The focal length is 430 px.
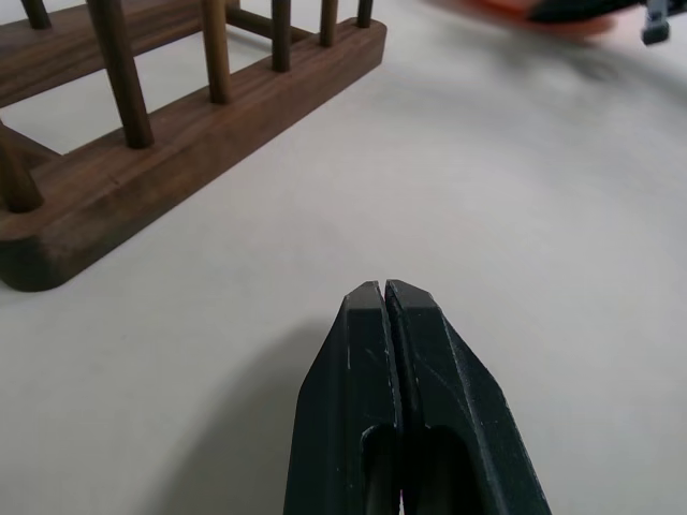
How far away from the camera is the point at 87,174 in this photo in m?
0.124

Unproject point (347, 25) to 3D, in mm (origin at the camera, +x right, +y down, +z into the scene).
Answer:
(2, -126, 225)

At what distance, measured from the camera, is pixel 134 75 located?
0.122 m

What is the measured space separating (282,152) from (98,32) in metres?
0.075

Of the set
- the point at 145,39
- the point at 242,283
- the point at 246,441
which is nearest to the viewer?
the point at 246,441

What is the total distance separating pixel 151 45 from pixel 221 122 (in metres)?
0.111

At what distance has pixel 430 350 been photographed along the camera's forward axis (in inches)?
2.70

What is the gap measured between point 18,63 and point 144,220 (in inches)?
4.06

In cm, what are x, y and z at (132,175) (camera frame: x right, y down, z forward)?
(-6.4, -2.5, 12.7)

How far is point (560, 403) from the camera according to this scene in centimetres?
10.6

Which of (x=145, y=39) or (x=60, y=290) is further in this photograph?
(x=145, y=39)

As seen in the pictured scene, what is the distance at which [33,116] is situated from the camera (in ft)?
0.554

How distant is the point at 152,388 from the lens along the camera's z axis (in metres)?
0.099

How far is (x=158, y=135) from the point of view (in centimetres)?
14.0

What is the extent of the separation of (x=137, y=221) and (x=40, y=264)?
0.029 meters

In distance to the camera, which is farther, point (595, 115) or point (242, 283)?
point (595, 115)

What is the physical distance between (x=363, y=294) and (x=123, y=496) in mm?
63

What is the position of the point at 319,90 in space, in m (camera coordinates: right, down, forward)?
(-0.011, -0.078, 0.194)

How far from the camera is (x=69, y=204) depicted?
115 millimetres

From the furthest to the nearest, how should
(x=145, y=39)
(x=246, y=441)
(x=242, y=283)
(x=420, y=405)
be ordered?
(x=145, y=39), (x=242, y=283), (x=246, y=441), (x=420, y=405)

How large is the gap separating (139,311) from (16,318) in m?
0.031

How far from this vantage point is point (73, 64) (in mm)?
188
